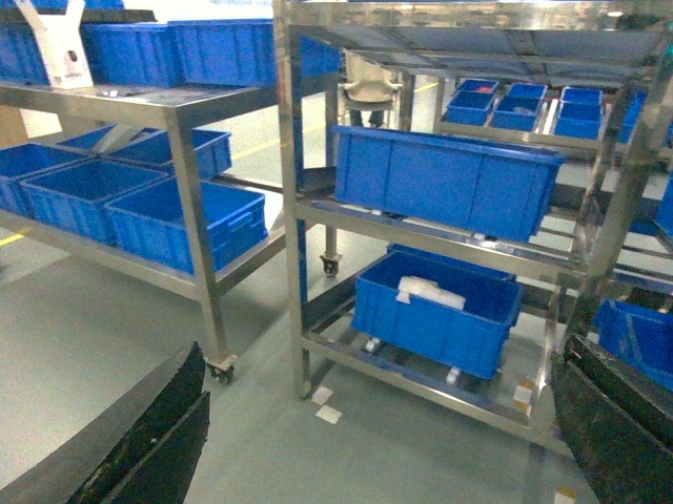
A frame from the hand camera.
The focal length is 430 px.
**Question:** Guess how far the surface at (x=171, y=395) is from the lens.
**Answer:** 8.2 cm

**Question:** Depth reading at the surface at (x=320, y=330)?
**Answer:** 129.3 cm

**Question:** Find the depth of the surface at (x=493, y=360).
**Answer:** 105.3 cm

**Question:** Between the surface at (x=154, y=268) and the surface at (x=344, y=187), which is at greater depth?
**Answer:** The surface at (x=154, y=268)

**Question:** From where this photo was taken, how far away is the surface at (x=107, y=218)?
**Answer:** 141.0 cm

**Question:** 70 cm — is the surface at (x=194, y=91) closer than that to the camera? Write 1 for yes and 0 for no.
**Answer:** 0

